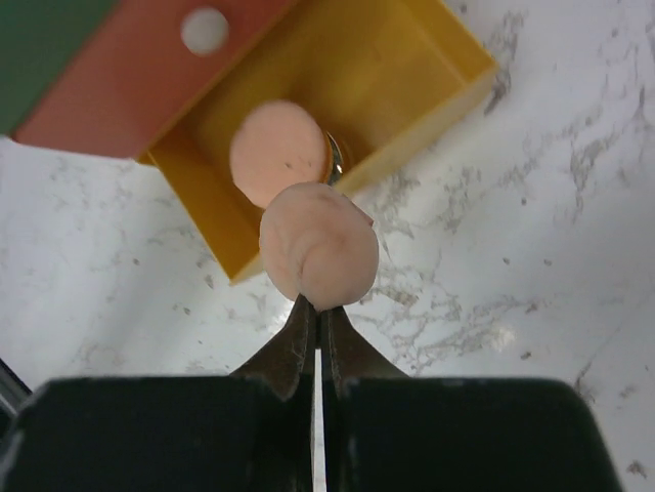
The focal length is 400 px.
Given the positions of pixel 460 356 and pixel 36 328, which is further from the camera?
pixel 36 328

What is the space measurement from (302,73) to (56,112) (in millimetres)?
158

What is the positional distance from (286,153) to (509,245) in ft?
0.481

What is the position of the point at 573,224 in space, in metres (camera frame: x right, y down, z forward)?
(0.147, -0.013, 0.234)

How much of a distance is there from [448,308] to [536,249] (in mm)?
64

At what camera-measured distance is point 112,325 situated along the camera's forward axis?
1.159ft

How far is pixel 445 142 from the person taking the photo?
0.255 m

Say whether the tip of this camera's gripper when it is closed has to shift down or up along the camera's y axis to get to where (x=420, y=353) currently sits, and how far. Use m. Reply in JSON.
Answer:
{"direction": "down", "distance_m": 0.050}

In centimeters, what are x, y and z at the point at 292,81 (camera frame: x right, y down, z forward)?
(-2.3, -11.6, 27.9)

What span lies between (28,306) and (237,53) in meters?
0.342

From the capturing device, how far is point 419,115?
0.257m

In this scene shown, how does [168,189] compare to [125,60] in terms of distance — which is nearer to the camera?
[125,60]

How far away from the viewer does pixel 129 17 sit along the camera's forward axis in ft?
0.503

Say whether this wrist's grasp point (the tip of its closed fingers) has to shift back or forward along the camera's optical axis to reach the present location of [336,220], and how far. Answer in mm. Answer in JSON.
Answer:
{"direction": "back", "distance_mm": 24}

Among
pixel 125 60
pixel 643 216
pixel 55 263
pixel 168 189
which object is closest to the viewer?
pixel 125 60

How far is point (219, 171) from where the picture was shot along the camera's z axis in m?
0.300

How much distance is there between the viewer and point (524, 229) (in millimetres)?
243

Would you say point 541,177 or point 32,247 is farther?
point 32,247

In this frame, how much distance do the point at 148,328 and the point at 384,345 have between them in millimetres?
202

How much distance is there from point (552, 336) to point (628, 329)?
1.58 inches

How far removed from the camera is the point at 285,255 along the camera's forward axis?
0.131 m

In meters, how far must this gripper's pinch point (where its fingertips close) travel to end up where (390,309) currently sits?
0.134

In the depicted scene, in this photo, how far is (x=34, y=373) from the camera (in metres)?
0.390

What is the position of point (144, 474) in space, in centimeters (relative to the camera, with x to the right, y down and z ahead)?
(-1.3, 1.7, 3.0)

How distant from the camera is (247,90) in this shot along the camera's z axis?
0.947ft

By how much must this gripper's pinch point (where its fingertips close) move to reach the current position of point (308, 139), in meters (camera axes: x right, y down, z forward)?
(-0.007, -0.078, 0.068)

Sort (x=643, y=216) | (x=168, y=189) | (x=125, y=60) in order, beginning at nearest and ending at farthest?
(x=125, y=60) → (x=643, y=216) → (x=168, y=189)
